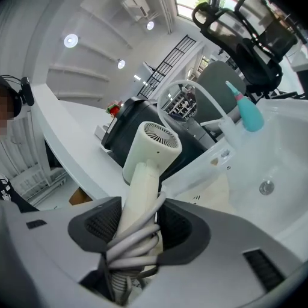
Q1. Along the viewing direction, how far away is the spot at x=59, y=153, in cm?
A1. 47.5 cm from the camera.

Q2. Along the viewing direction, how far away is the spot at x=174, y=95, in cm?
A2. Maybe 505.0 cm.

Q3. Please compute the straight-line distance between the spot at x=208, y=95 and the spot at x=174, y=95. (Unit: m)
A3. Roughly 5.968 m.

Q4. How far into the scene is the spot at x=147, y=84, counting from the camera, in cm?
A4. Maybe 504.9 cm.

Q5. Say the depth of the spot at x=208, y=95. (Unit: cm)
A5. Its depth is about 26.5 cm.

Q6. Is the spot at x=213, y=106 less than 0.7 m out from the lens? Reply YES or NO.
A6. YES

